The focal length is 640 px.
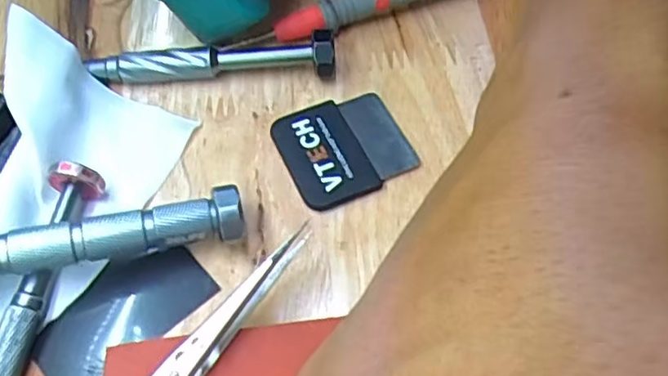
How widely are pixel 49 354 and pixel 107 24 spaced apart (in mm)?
135

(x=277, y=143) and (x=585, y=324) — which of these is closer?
(x=585, y=324)

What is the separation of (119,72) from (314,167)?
0.082 meters

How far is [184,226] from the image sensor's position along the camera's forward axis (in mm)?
185

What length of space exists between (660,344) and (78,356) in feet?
0.500

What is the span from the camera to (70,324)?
0.185 metres

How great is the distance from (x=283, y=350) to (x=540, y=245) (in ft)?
0.320

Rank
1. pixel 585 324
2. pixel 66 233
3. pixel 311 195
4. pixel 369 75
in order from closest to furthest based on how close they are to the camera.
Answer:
1. pixel 585 324
2. pixel 66 233
3. pixel 311 195
4. pixel 369 75

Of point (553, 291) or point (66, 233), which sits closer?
point (553, 291)

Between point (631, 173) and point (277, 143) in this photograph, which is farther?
point (277, 143)

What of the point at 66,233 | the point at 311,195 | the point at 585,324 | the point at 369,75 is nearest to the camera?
the point at 585,324

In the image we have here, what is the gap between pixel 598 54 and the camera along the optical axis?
113mm

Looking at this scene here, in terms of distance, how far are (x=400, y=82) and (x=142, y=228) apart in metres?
0.107

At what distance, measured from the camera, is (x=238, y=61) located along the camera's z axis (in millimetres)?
228

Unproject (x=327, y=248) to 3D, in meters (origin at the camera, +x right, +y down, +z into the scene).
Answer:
(-0.002, 0.019, 0.197)

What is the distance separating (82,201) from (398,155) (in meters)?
0.105

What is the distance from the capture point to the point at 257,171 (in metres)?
0.213

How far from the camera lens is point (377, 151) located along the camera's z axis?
21.4 centimetres

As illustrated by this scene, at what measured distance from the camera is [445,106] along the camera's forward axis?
0.227 m

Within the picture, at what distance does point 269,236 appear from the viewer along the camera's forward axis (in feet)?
0.656

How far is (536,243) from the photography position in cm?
9.5

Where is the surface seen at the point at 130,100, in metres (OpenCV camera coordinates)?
(-0.074, -0.032, 0.231)

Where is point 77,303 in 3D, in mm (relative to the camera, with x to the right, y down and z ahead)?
(-76, 34, 188)
